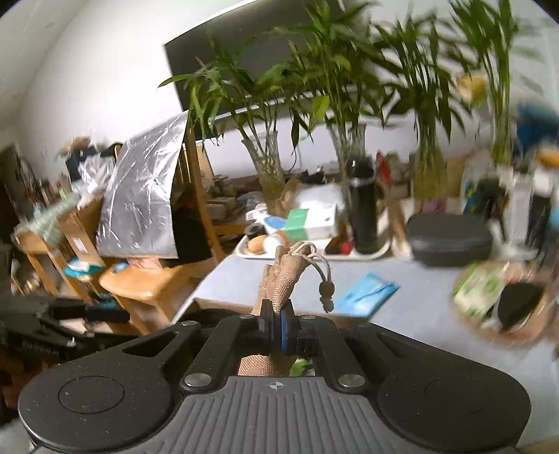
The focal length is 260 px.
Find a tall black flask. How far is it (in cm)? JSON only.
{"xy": [360, 169], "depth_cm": 50.9}
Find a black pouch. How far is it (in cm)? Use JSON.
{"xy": [441, 240], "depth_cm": 46.9}
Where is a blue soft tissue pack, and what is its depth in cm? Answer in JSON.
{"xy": [369, 293], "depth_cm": 49.9}
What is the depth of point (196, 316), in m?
0.328
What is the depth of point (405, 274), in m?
0.526
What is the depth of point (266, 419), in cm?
4.5
